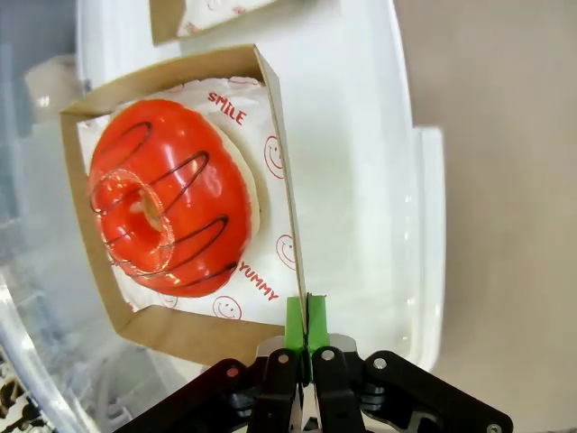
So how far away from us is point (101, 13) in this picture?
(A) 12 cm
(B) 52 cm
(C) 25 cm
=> (C) 25 cm
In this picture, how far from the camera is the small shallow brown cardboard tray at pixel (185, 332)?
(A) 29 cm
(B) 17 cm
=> (B) 17 cm
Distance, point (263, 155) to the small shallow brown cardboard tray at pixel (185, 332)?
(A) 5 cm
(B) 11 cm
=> (B) 11 cm
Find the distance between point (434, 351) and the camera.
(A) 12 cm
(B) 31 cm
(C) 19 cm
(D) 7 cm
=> (C) 19 cm
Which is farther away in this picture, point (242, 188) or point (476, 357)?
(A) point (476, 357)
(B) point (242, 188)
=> (A) point (476, 357)
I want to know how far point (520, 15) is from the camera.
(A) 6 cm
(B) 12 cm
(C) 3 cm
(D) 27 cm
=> (B) 12 cm
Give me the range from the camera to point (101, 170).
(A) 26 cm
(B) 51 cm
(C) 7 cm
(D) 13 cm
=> (D) 13 cm
